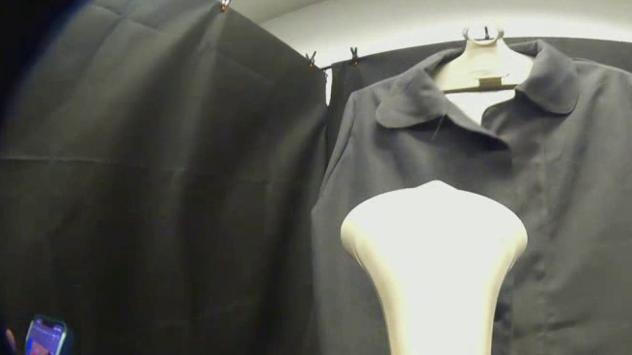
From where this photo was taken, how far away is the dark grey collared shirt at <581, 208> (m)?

0.216 meters

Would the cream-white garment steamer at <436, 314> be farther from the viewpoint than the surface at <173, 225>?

No

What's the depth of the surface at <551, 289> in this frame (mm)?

207 millimeters

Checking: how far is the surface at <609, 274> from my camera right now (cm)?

17.7 centimeters

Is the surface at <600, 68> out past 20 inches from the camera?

No

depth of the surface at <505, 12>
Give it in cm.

151.9 centimeters

